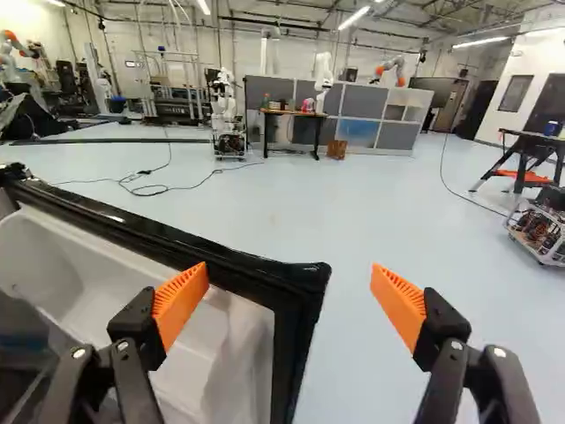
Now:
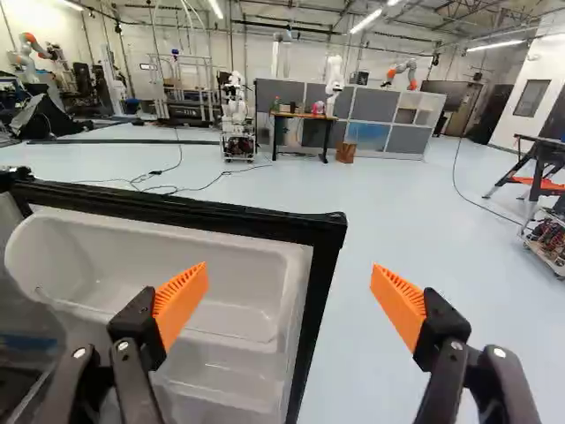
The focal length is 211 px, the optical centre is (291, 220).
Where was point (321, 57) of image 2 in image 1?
[310, 54]
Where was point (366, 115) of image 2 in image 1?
[356, 111]
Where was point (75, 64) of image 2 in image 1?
[58, 63]
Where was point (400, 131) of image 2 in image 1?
[389, 127]
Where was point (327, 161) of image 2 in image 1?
[318, 158]
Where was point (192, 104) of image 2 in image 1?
[181, 102]
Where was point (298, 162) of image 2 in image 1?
[290, 159]
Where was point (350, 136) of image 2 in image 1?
[341, 133]
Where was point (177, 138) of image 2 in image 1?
[165, 136]
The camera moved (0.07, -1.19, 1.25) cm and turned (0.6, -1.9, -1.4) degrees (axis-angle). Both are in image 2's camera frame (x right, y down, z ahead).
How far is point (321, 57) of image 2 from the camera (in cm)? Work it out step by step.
Same point in image 1: (310, 54)
Lens distortion: small
Without the rotation = (310, 54) rotated by (-0.6, 1.9, 1.4) degrees = (321, 58)
Disparity in y = 58 - 57 = 1 px, too small to triangulate
Depth: about 675.5 cm
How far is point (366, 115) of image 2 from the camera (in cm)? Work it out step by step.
Same point in image 1: (356, 111)
Lens distortion: small
Without the rotation = (356, 111) rotated by (-0.6, 1.9, 1.4) degrees = (366, 114)
Disparity in y = 114 - 115 = -1 px, too small to triangulate
Depth: about 378.1 cm
